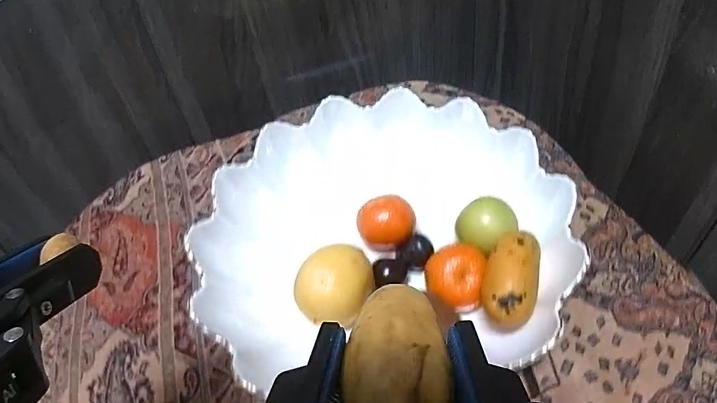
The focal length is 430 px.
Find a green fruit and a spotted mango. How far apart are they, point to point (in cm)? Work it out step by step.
Green fruit: pixel (487, 225), depth ≈ 30.4 cm
Spotted mango: pixel (511, 278), depth ≈ 25.5 cm
Gap in the image plane ≈ 3.3 cm
Depth gap = 30.4 − 25.5 = 4.9 cm
Straight-line distance = √(gap in the image plane² + depth gap²) = √(3.3² + 4.9²) = 5.9 cm
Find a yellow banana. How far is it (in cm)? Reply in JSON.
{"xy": [398, 372], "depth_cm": 9.7}
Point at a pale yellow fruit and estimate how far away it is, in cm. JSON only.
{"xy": [332, 283], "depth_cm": 27.7}
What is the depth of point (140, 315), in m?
0.33
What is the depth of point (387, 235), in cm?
32.7
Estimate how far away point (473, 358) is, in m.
0.10
